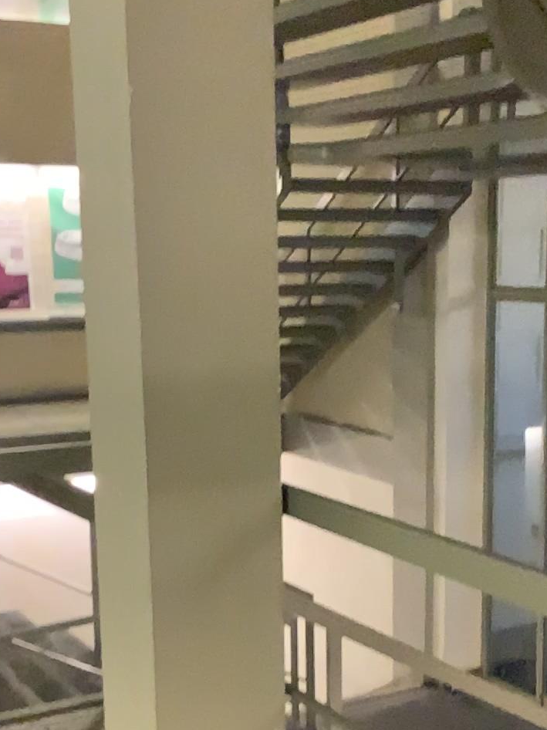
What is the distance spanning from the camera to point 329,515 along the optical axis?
9.78ft

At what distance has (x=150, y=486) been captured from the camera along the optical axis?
3.05 metres

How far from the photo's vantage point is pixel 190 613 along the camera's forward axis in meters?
3.06

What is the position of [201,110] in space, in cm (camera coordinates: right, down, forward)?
(-16, -59, 296)

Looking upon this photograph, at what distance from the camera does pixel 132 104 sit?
2.98m

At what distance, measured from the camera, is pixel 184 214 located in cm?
298

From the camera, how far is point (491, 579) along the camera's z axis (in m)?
2.41

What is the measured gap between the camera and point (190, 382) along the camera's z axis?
301 centimetres

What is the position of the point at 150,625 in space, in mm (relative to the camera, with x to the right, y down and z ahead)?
(-310, 651, 3057)

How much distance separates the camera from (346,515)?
2954 mm

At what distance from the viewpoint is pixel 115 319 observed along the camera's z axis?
3087 mm

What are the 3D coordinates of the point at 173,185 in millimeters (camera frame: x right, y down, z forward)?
(-235, -421, 2982)
